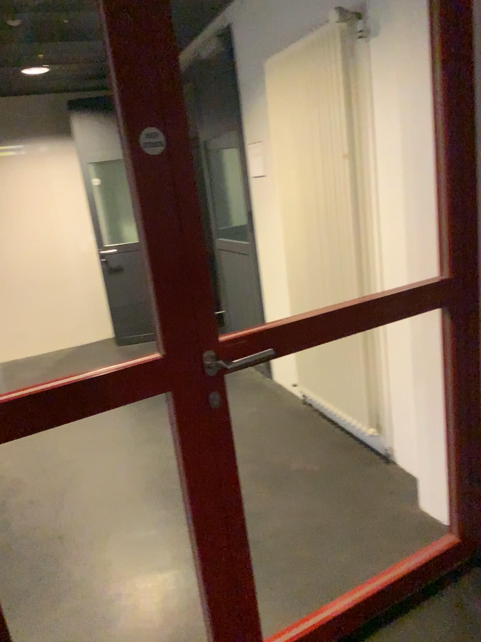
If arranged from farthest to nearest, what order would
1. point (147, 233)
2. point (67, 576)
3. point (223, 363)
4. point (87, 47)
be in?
point (87, 47) > point (67, 576) > point (223, 363) > point (147, 233)

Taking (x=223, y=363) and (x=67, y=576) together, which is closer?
(x=223, y=363)

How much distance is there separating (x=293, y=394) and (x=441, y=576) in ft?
6.03

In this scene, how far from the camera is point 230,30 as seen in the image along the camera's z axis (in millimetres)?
3504

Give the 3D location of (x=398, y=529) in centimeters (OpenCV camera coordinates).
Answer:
(67, 90, 223)

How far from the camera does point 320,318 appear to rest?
1.51 metres

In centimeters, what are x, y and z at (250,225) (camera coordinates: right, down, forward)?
(8, -62, 372)

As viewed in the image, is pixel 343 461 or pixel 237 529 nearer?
pixel 237 529

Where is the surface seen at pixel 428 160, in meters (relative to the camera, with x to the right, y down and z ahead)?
(0.67, -0.55, 1.89)

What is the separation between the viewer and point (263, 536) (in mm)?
2303

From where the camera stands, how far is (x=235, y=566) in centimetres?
146

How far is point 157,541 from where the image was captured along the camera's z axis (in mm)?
2352

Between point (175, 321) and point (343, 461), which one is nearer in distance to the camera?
point (175, 321)

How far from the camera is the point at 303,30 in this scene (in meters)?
2.50

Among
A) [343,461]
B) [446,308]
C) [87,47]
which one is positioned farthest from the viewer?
[87,47]

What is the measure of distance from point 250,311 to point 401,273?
83.9 inches

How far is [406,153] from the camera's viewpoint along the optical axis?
6.51ft

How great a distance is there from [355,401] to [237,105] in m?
2.08

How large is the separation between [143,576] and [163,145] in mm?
1739

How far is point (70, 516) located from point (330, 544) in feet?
4.25

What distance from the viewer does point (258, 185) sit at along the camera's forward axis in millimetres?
3576

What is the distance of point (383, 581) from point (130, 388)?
1.22 meters

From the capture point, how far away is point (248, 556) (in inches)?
75.0
